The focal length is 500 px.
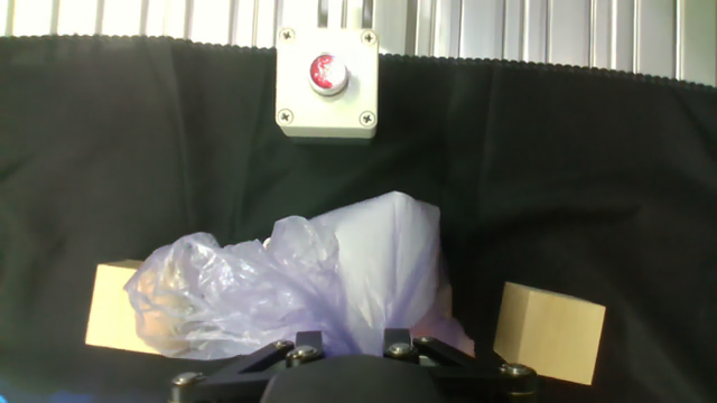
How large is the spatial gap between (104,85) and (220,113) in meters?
0.101

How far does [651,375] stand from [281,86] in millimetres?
381

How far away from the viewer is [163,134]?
43.4 centimetres

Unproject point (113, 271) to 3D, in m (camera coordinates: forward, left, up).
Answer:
(0.377, 0.184, -0.055)

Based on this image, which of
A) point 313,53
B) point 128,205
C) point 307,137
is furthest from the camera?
point 128,205

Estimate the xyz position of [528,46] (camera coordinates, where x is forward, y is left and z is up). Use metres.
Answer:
(0.448, -0.146, 0.133)

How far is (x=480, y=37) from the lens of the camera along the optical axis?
44.8 cm

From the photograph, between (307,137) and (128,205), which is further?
(128,205)

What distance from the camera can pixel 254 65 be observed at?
17.30 inches

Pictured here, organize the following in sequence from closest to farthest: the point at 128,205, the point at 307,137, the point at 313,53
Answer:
the point at 313,53 → the point at 307,137 → the point at 128,205

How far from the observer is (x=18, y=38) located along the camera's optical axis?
0.438m

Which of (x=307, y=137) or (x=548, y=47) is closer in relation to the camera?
(x=307, y=137)

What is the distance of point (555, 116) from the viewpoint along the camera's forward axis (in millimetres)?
438

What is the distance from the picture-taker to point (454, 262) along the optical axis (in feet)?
1.413

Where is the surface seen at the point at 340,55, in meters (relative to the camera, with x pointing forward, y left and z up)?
(0.360, 0.016, 0.101)

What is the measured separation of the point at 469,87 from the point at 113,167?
1.026 ft

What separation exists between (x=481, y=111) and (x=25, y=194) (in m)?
0.394

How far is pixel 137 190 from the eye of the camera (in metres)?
0.431

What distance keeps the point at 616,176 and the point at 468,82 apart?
14.9cm

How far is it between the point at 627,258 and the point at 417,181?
189 mm

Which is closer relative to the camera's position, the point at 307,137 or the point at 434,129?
the point at 307,137

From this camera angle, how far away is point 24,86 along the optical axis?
434mm

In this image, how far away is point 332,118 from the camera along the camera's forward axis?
35.8 cm
